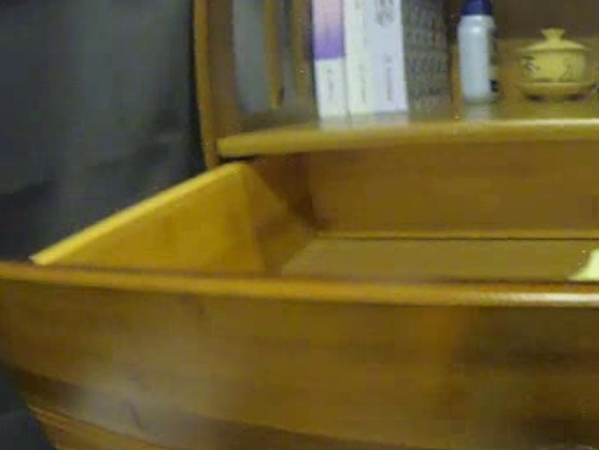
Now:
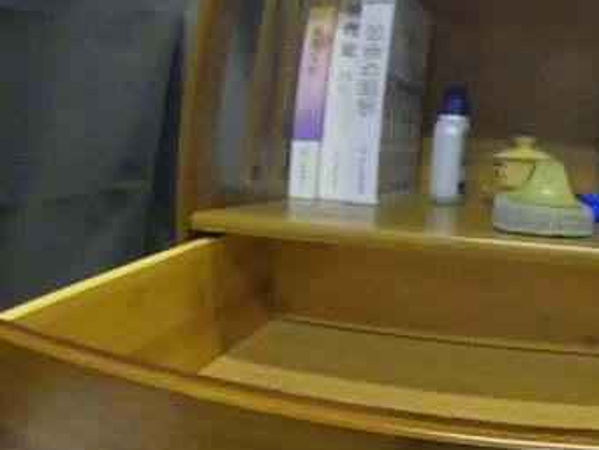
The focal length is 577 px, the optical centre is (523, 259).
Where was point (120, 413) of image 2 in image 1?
moved
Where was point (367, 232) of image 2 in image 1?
moved
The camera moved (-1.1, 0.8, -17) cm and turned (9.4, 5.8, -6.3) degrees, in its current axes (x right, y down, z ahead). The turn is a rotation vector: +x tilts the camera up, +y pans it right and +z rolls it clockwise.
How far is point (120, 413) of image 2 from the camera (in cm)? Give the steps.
Same point in image 1: it moved, so can't triangulate
Estimated depth ≈ 14.4 cm
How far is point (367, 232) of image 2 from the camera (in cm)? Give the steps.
Same point in image 1: it moved, so can't triangulate
Estimated depth ≈ 38.4 cm
